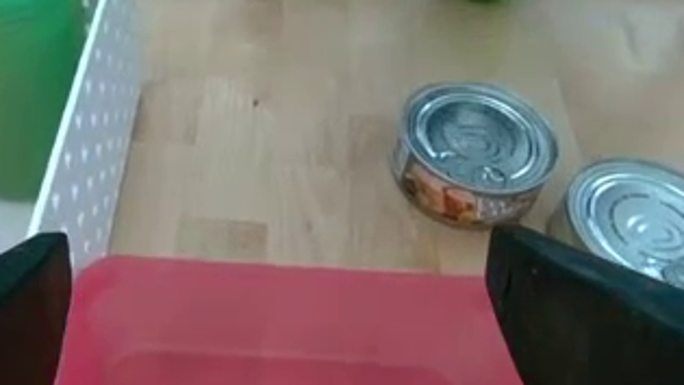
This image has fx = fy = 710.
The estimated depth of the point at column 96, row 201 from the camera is 31 centimetres.
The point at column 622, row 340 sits 9 centimetres from the camera.
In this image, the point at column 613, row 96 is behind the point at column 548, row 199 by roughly 6 centimetres.
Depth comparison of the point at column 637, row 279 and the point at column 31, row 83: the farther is the point at column 31, row 83.
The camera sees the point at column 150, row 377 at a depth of 32 centimetres.
